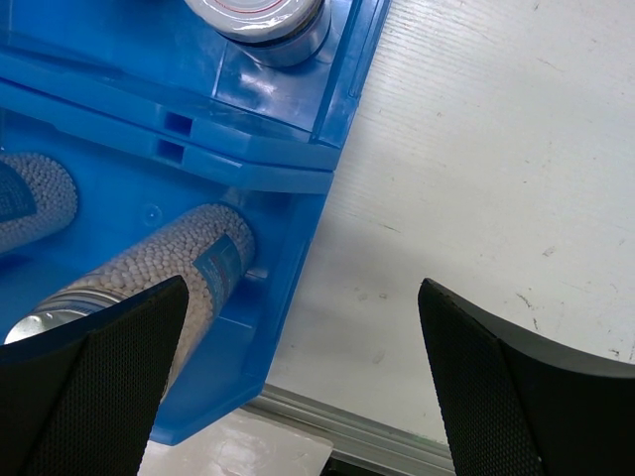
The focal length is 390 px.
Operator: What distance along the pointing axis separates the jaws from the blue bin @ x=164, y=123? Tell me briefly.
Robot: About 5.0 centimeters, forward only.
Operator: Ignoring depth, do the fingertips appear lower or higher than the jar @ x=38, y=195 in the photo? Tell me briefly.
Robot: In the photo, the fingertips appear lower than the jar @ x=38, y=195.
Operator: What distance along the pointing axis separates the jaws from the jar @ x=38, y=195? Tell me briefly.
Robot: About 9.0 centimeters, forward only.
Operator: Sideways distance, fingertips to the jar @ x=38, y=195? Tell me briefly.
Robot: 16.7 centimeters to the left, roughly.
